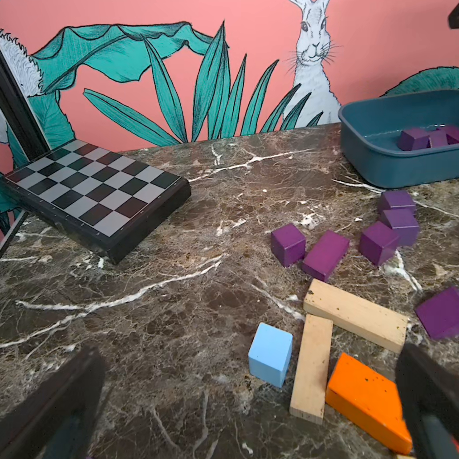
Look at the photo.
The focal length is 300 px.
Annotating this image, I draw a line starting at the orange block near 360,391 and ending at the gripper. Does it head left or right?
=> Left
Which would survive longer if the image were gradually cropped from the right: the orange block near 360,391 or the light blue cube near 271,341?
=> The light blue cube
